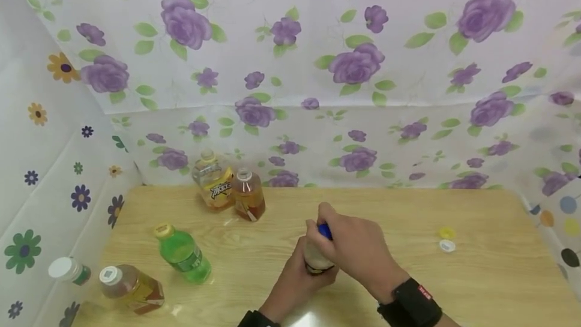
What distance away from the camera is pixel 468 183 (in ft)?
2.604

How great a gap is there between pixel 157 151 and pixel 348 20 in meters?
0.505

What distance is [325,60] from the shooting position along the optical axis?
52.4 cm

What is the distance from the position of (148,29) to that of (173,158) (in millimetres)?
338

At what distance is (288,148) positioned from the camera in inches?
27.34

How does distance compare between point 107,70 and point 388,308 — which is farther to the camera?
point 107,70

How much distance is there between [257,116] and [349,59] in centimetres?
21.1

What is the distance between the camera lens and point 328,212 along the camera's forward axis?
0.439 meters

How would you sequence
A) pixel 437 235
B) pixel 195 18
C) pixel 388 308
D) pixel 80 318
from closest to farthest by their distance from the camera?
1. pixel 388 308
2. pixel 195 18
3. pixel 80 318
4. pixel 437 235

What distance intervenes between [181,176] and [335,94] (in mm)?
459

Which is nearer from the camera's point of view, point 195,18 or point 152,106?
point 195,18

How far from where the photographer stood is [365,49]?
1.680ft

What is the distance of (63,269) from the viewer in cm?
41.7

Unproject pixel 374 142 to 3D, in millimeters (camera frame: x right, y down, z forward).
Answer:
(181, -51, 676)

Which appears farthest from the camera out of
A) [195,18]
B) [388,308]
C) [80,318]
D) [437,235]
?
[437,235]

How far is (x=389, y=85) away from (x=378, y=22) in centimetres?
12.8

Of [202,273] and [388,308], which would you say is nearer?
[388,308]

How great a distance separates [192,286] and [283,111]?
0.455 m

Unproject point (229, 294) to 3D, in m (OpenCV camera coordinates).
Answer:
(-0.130, 0.310, 0.606)

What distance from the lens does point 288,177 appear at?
773mm

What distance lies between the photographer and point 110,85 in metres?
0.528

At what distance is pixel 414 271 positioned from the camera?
651 millimetres

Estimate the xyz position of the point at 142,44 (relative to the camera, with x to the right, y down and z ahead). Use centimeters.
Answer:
(-25.4, -22.6, 48.9)
